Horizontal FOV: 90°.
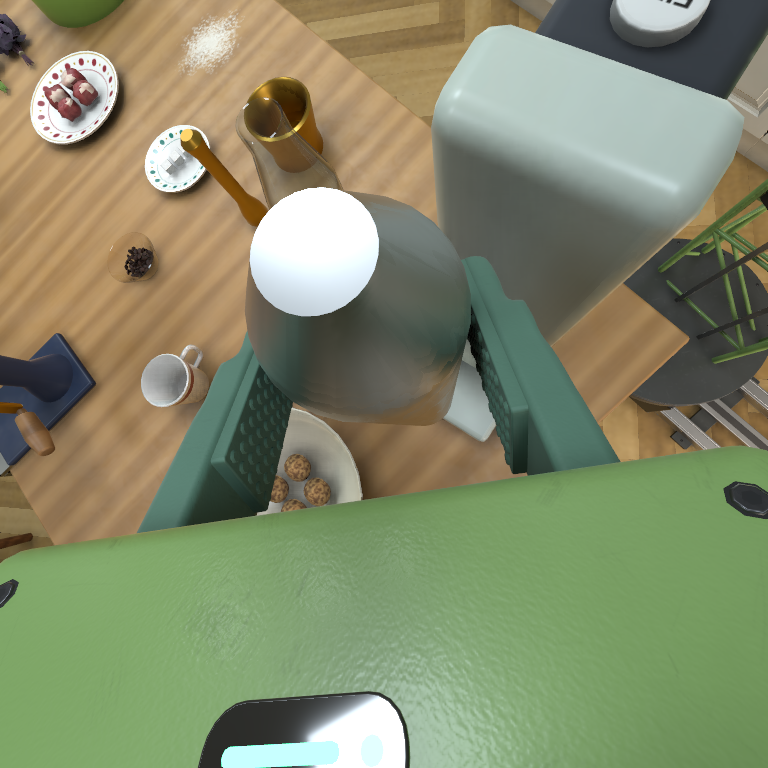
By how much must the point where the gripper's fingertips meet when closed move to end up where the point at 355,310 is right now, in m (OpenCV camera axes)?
(-0.001, 0.019, -0.076)

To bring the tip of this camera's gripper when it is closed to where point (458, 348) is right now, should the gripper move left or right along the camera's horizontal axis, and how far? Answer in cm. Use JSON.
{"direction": "right", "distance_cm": 2.2}

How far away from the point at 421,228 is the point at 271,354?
0.042m

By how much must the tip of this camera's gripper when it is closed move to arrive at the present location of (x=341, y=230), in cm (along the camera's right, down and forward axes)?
(-0.4, 0.5, -7.5)

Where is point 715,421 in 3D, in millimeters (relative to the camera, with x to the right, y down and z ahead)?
(1089, 123, 1246)

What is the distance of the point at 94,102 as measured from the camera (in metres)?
0.685

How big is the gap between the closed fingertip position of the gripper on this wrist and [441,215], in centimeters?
7.5

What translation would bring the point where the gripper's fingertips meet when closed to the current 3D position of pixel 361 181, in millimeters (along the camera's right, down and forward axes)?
(-30, -274, 432)

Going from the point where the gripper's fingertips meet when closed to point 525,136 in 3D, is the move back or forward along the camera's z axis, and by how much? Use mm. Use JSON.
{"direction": "back", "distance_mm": 21}

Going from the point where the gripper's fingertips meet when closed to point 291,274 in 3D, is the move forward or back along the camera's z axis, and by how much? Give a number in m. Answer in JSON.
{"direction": "back", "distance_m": 0.075}

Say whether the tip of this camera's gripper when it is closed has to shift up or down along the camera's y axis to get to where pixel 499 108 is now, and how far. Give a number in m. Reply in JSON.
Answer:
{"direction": "up", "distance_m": 0.057}

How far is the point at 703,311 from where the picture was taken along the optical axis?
107.0cm

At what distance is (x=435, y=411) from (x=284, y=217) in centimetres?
12.8

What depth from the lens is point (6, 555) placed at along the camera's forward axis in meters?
1.666

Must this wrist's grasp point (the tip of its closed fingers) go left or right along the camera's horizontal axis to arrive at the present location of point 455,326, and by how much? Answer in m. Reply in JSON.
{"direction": "right", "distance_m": 0.020}

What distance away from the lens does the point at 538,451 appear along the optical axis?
2.80 inches

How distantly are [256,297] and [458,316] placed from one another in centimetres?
4.4

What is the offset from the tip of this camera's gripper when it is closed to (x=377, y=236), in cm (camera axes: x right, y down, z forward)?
(0.3, 0.7, -7.7)

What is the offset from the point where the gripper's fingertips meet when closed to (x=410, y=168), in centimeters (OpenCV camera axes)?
(4.3, -28.7, 42.0)

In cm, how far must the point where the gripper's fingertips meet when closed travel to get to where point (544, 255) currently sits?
8.0
